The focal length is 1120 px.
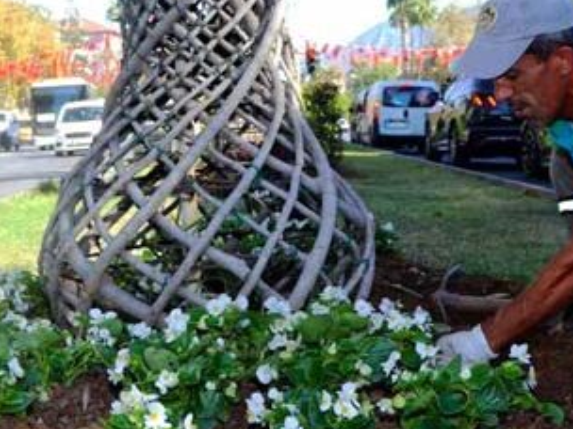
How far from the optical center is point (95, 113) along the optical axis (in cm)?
3437

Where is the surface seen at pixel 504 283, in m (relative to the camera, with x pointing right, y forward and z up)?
(0.83, 4.42, -0.27)

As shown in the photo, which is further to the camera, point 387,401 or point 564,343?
point 564,343

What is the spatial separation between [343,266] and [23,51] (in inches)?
2673

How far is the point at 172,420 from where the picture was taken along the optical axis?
241cm

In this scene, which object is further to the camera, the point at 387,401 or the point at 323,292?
the point at 323,292

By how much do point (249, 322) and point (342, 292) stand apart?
1.04 feet

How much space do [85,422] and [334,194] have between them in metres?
0.98

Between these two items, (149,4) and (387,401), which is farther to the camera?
(149,4)

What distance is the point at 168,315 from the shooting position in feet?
9.16

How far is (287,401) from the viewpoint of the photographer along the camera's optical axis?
246 cm

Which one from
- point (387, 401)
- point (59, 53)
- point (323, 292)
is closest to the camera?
point (387, 401)

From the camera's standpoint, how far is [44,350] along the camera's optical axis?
275 centimetres

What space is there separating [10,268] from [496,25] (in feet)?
14.6

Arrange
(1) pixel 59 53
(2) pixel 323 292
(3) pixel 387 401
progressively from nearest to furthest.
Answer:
(3) pixel 387 401, (2) pixel 323 292, (1) pixel 59 53

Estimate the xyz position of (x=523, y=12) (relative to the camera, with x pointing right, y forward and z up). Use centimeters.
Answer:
(61, 303, 53)

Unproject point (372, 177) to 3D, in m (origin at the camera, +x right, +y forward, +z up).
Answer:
(1.23, 16.63, 0.53)

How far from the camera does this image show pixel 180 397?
2.51 metres

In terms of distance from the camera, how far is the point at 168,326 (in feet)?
8.91

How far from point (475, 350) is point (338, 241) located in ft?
1.82

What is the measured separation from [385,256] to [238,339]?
1.96 m

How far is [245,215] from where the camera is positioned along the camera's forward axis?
3078 millimetres

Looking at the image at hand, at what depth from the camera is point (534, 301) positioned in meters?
2.86
